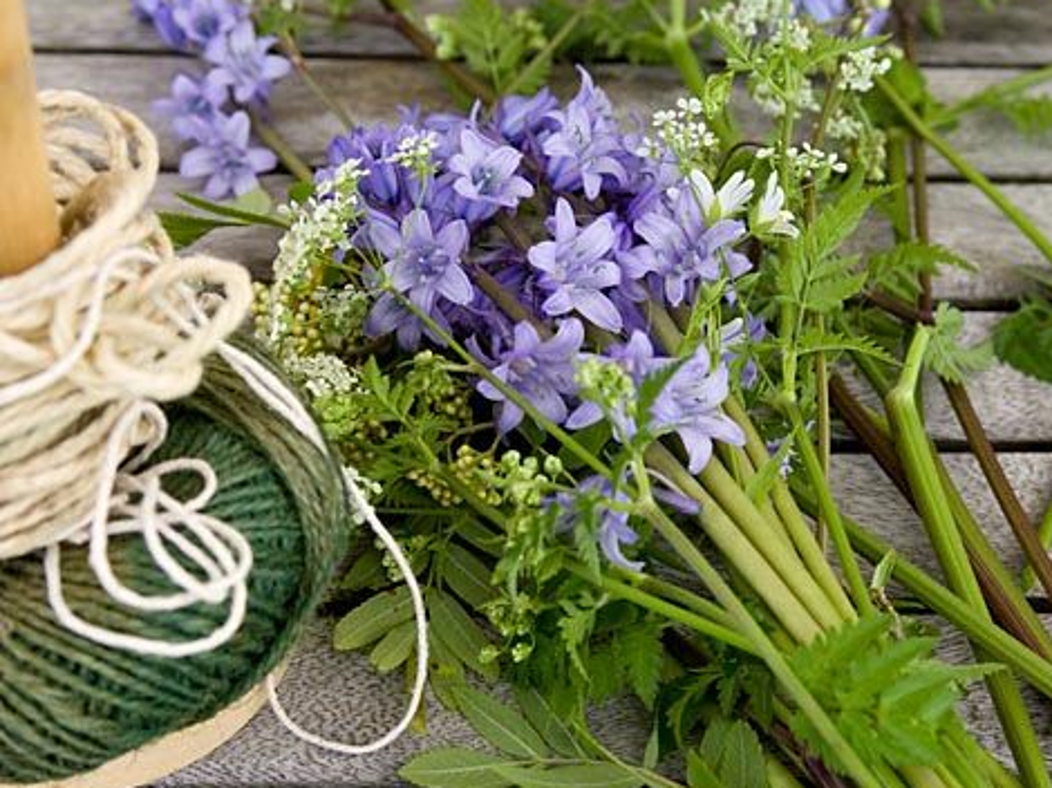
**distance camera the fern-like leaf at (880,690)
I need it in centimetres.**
58.4

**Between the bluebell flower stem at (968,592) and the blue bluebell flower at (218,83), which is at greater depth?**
blue bluebell flower

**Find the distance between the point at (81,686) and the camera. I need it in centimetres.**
56.6

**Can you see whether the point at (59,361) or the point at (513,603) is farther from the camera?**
point at (513,603)

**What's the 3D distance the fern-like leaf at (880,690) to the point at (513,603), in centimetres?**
9.5

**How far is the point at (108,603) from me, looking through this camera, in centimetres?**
56.3

